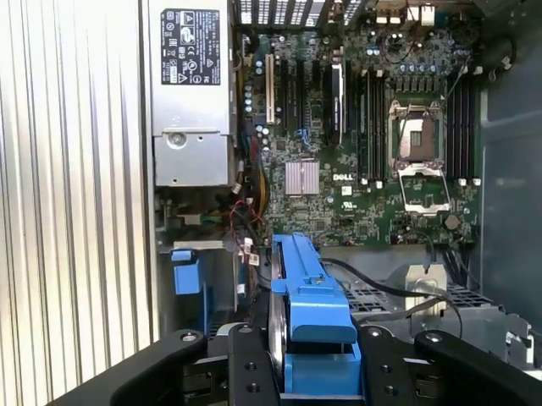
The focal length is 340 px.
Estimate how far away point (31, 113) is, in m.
0.448
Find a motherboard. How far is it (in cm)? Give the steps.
Pixel: (366, 120)
Edges: (359, 26), (365, 243)
Span in the image = sqrt((365 - 359)^2 + (243 - 26)^2) = 217 px
Real span ≈ 29.2 cm
Depth = focal length * real span / span in the image = 340 * 29.2 / 217 = 45.8 cm
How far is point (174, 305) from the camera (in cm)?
35.8
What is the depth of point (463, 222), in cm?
46.8
